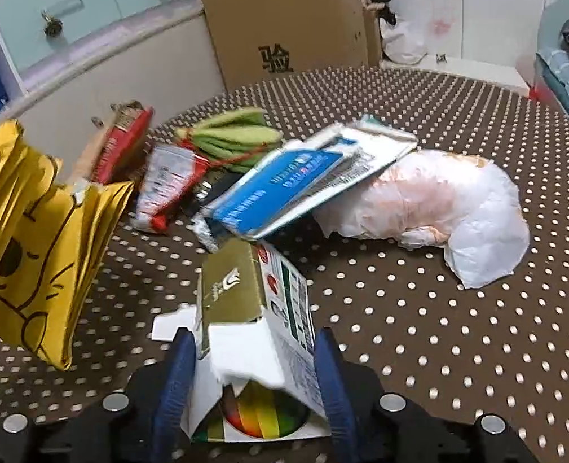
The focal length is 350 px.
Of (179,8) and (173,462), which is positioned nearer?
(173,462)

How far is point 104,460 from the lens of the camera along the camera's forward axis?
0.168 feet

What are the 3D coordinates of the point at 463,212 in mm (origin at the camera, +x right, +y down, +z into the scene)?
(91, -11, 159)

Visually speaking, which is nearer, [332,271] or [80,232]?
[80,232]

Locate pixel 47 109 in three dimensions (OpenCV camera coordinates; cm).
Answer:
(-51.5, -28.3, 60.5)

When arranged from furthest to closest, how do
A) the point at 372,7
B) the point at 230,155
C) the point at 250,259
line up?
1. the point at 372,7
2. the point at 230,155
3. the point at 250,259

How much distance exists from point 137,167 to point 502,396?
0.267 metres

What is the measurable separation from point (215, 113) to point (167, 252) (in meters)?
0.211

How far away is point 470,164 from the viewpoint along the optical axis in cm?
15.8

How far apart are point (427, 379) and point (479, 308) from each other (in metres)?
0.047

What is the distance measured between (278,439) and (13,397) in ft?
0.525

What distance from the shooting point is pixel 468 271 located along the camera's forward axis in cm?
15.6

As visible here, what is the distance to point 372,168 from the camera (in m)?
0.161

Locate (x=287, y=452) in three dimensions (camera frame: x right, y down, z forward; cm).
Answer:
(0.3, 8.6, 11.6)

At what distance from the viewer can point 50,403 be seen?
0.448ft

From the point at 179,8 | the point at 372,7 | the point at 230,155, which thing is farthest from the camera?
the point at 372,7

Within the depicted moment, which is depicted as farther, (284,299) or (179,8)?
(179,8)

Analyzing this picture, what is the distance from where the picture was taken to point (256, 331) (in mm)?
105

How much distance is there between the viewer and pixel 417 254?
0.178 metres

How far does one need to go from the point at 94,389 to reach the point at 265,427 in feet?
0.333

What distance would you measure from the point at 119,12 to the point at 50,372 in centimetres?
102.8

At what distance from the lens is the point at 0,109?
1.947 ft

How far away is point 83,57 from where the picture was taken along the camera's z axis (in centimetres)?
71.7
